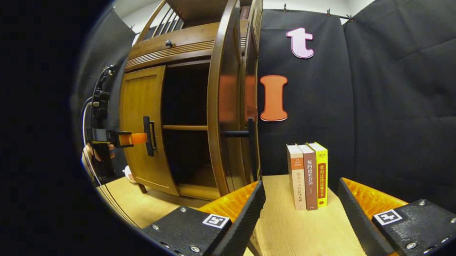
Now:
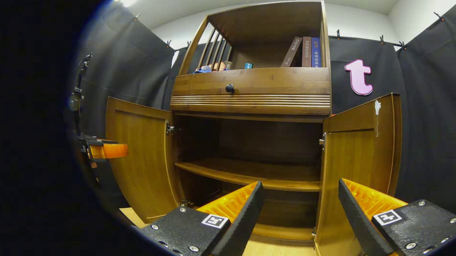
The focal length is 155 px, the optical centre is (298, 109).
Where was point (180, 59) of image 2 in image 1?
[138, 38]
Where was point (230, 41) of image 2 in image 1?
[183, 18]
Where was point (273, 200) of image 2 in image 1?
hidden
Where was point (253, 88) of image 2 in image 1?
[187, 40]
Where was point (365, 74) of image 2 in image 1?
[307, 40]
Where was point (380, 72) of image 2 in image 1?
[323, 38]
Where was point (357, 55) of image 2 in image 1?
[301, 24]
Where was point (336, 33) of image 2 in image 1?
[283, 7]
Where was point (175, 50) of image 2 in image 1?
[136, 33]
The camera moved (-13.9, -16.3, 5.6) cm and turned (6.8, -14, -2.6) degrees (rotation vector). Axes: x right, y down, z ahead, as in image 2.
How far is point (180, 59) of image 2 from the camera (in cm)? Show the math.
Match in image 1: (138, 38)
Lens distortion: too large to triangulate
Estimated depth ≈ 106.5 cm
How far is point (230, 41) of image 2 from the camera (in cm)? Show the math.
Match in image 1: (183, 18)
Lens distortion: too large to triangulate
Estimated depth ≈ 89.3 cm
